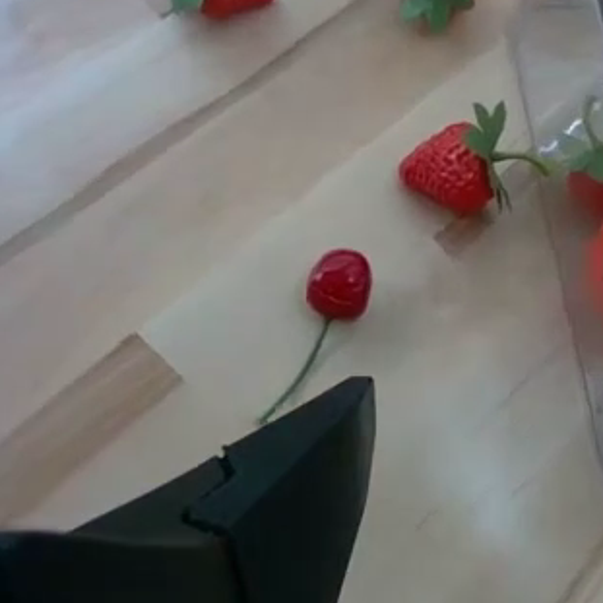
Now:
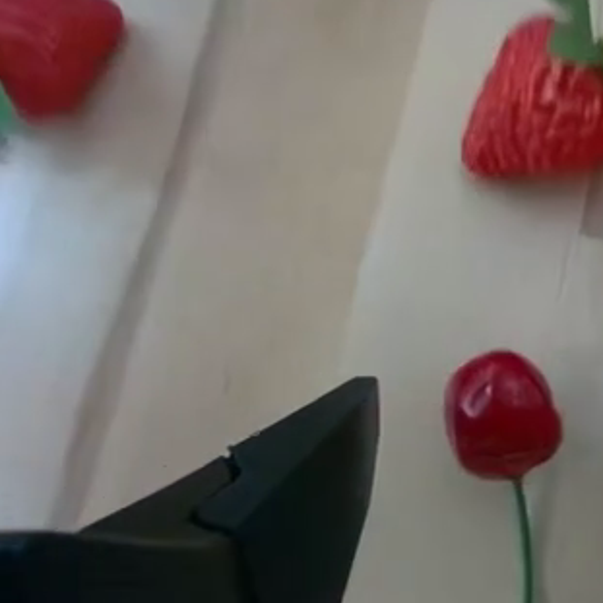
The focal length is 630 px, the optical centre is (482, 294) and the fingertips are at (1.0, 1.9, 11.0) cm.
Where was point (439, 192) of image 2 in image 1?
[377, 175]
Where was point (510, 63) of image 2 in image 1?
[446, 135]
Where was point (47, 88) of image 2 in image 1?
[220, 3]
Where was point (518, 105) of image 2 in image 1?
[437, 154]
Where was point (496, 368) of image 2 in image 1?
[352, 258]
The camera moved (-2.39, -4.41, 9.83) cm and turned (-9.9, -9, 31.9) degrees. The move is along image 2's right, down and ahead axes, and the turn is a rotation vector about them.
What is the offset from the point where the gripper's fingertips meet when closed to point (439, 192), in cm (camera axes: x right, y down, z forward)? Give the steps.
In image 1: (377, 175)
Lens distortion: small
Corrected for the turn = (377, 175) rotated by (9.9, 9, -31.9) degrees = (392, 116)
Parallax in y = 116 - 192 = -76 px
Pixels from centre = 116 - 294 = -178 px
Depth = (focal length * move down - pixels from centre * move ahead) / parallax = (630 * (-4.41) - (-178) * 9.83) / (-76) = (-2778.3 - (-1749.74)) / (-76) = -1028.56 / (-76) = 13.5 cm
Right of the camera = (x - centre x) * depth / focal length = (439 - 482) * 13.5 / 630 = -0.9 cm
Down from the camera = (y - centre y) * depth / focal length = (192 - 294) * 13.5 / 630 = -2.2 cm
Offset = (right, down, depth) - fingertips = (-0.9, -2.2, 13.5) - (1.0, 1.9, 11.0) = (-1.9, -4.1, 2.5) cm
Would the fingertips close on that exact spot? no
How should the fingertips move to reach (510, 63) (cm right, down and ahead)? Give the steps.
In image 1: (446, 135)
Lens distortion: small
Corrected for the turn = (446, 135) rotated by (9.9, 9, -31.9) degrees = (428, 39)
Parallax in x = 428 - 510 = -82 px
Pixels from centre = 428 - 482 = -54 px
Depth = (focal length * move right - pixels from centre * move ahead) / parallax = (630 * (-2.39) - (-54) * 9.83) / (-82) = (-1505.7 - (-530.82)) / (-82) = -974.88 / (-82) = 11.9 cm
Right of the camera = (x - centre x) * depth / focal length = (510 - 482) * 11.9 / 630 = 0.5 cm
Down from the camera = (y - centre y) * depth / focal length = (63 - 294) * 11.9 / 630 = -4.4 cm
Offset = (right, down, depth) - fingertips = (0.5, -4.4, 11.9) - (1.0, 1.9, 11.0) = (-0.5, -6.3, 0.9) cm
Would the fingertips close on that exact spot? no
